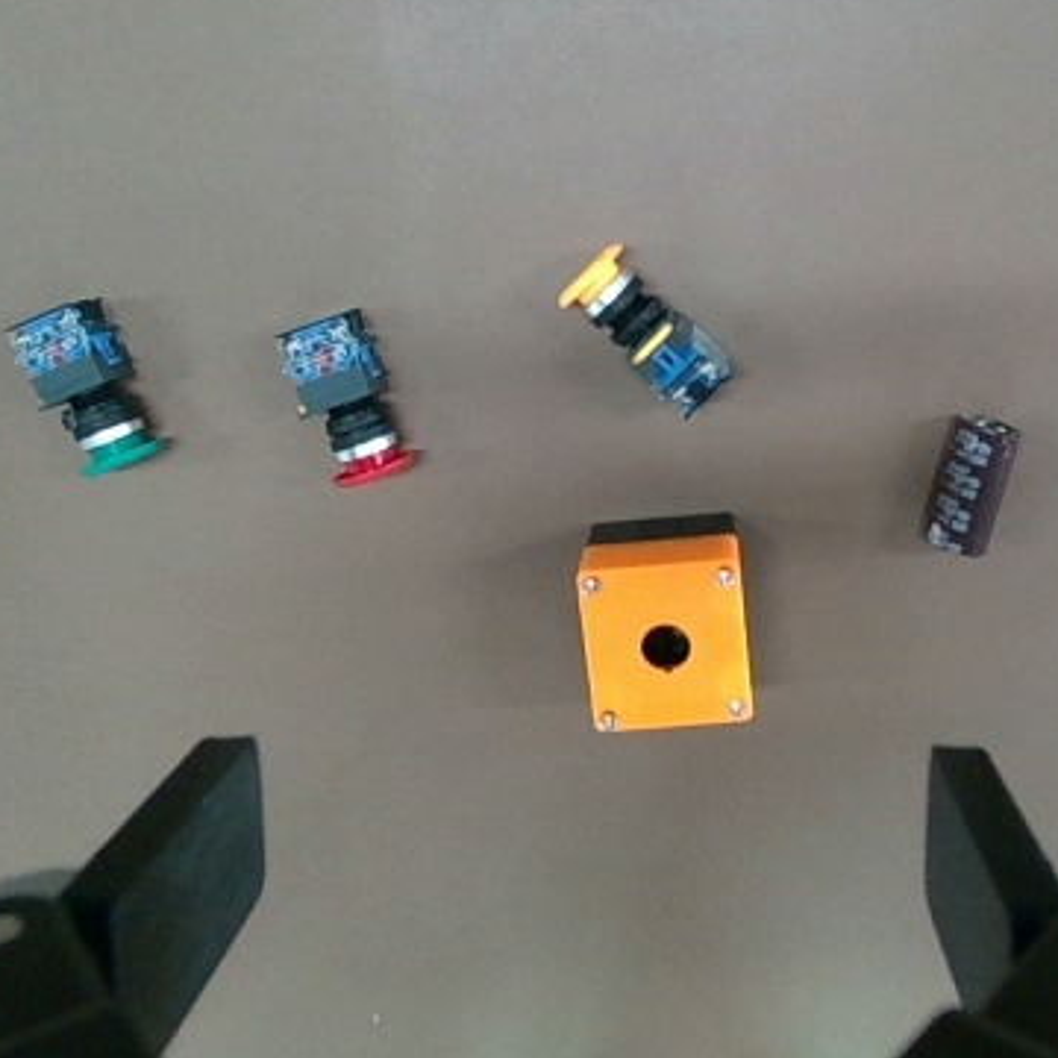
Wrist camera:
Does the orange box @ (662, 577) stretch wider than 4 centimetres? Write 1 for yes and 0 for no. 1
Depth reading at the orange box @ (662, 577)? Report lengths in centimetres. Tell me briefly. The orange box @ (662, 577) lies at roughly 49.7 centimetres from the camera.
